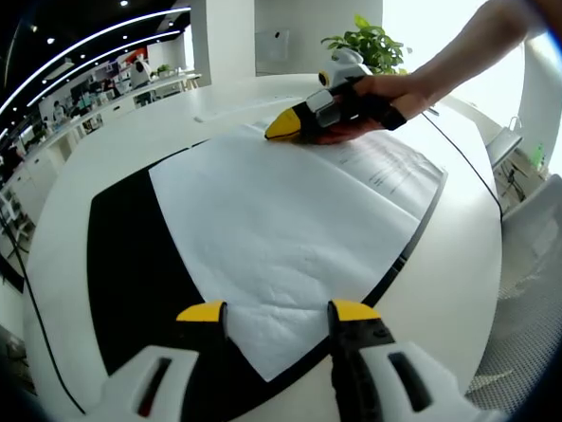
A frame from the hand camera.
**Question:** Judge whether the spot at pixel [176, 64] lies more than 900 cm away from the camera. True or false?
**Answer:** False

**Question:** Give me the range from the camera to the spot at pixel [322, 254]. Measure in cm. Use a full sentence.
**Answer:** The camera sees the spot at pixel [322, 254] at a depth of 14.8 cm.

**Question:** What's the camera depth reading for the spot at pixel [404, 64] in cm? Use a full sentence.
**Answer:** The camera sees the spot at pixel [404, 64] at a depth of 55.8 cm.

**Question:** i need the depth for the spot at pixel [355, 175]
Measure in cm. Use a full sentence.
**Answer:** The camera's distance to the spot at pixel [355, 175] comes out to 21.4 cm.

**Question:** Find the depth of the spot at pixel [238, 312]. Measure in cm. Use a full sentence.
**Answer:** In this image, the depth of the spot at pixel [238, 312] is roughly 11.7 cm.

